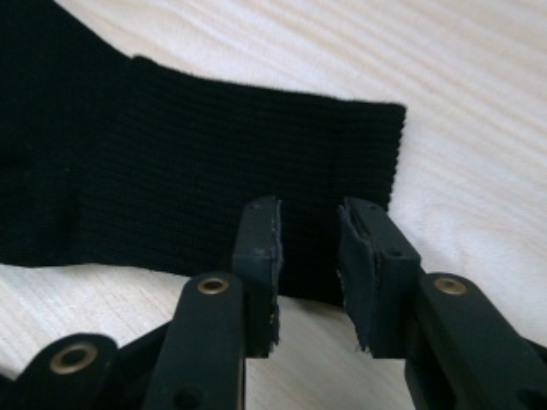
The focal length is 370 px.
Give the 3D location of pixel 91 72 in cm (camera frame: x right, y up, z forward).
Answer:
(-7.1, 5.2, 14.6)

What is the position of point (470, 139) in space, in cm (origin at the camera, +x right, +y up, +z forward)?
(7.2, 2.4, 13.5)

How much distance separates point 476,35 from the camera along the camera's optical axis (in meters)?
0.15

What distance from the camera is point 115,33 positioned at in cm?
16.0

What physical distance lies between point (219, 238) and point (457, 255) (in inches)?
3.07

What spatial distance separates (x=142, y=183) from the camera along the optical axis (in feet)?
0.39

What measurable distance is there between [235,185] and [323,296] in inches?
1.73

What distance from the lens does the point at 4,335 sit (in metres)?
0.12

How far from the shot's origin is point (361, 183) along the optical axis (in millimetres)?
115

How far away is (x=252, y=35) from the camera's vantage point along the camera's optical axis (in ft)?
0.51

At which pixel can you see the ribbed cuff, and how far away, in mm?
(257, 154), 123 mm

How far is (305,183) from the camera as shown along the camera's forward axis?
117 mm

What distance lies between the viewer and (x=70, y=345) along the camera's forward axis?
0.198 feet

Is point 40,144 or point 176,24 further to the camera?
point 176,24

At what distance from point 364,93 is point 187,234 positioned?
0.284 ft

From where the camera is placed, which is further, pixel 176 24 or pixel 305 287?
pixel 176 24

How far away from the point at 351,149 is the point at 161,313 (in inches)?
3.22

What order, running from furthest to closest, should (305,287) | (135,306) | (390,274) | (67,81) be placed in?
(67,81) → (135,306) → (305,287) → (390,274)
